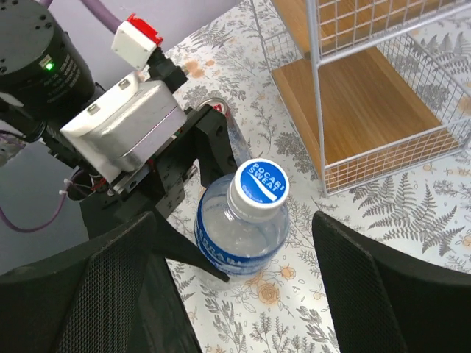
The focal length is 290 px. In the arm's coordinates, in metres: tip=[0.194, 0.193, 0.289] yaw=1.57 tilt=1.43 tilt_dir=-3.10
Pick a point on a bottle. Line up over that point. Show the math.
Bottle: pixel (243, 217)
Going straight down, the gripper lands at: (245, 232)
Error right in the image ≈ 0.002 m
Error up in the image ≈ 0.004 m
Image right, in the arm's axes = (cos(yaw), sin(yaw)) = (cos(1.57), sin(1.57)) = (0.001, 1.000)
Image up, in the arm's axes = (-sin(yaw), cos(yaw)) = (-1.000, 0.001)
Move = error right × image right + error up × image up = 0.002 × (0.001, 1.000) + 0.004 × (-1.000, 0.001) = (-0.004, 0.002) m
Goal = tip + move = (0.194, 0.193) + (-0.004, 0.002) = (0.190, 0.195) m
Length of the move = √((-0.004)² + 0.002²) = 0.004 m
Lined up before the move (within 0.02 m)? 0.004 < 0.02, so yes
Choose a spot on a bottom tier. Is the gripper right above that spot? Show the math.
Bottom tier: pixel (381, 130)
Going straight down, the gripper lands at: (245, 232)
Error right in the image ≈ 0.150 m
Error up in the image ≈ 0.234 m
Image right, in the arm's axes = (cos(yaw), sin(yaw)) = (cos(1.57), sin(1.57)) = (0.001, 1.000)
Image up, in the arm's axes = (-sin(yaw), cos(yaw)) = (-1.000, 0.001)
Move = error right × image right + error up × image up = 0.150 × (0.001, 1.000) + 0.234 × (-1.000, 0.001) = (-0.234, 0.150) m
Goal = tip + move = (0.194, 0.193) + (-0.234, 0.150) = (-0.040, 0.343) m
Length of the move = √((-0.234)² + 0.150²) = 0.278 m
Lined up (within 0.02 m)? 0.278 ≥ 0.02, so no
